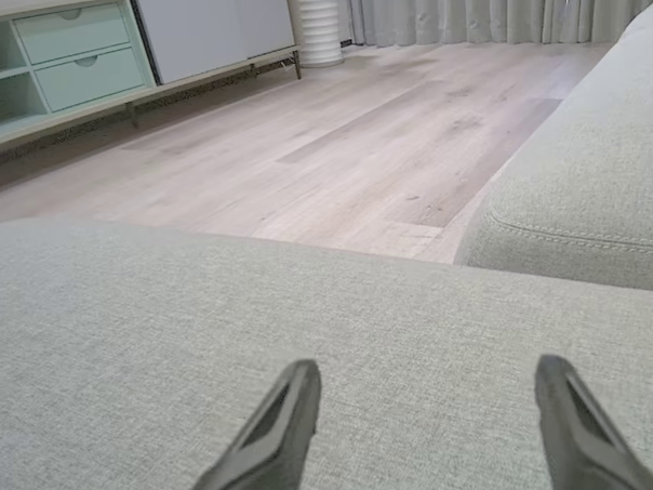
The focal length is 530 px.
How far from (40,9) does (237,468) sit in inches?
85.19

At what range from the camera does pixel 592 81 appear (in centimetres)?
76.4

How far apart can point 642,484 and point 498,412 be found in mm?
122

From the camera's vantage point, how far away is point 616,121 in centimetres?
53.7

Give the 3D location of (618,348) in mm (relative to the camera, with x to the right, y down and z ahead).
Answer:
(125, 43, 209)

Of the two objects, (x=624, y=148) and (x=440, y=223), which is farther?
(x=440, y=223)

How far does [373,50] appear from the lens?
3.628 metres

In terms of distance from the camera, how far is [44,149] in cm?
236.0

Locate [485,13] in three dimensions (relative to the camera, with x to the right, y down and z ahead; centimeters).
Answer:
(96.8, -139.0, 334.4)

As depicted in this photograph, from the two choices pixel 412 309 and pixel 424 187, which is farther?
pixel 424 187

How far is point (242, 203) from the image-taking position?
1516 mm

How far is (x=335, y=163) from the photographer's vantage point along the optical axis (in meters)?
1.698

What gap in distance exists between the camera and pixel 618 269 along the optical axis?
1.238 feet

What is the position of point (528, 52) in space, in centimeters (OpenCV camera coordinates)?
(110.4, -105.4, 296.7)

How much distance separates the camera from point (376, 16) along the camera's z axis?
3.742 metres

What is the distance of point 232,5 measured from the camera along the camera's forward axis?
2578 mm

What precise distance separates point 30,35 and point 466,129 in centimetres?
141.3

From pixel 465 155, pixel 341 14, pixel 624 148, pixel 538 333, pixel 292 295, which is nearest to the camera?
pixel 538 333

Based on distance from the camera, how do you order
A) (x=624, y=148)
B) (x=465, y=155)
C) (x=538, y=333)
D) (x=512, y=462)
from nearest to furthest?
(x=512, y=462) < (x=538, y=333) < (x=624, y=148) < (x=465, y=155)

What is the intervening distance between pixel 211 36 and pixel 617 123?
224.0 cm

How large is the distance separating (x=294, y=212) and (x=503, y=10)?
100.56 inches

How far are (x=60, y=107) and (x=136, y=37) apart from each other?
414mm

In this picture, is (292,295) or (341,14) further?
(341,14)
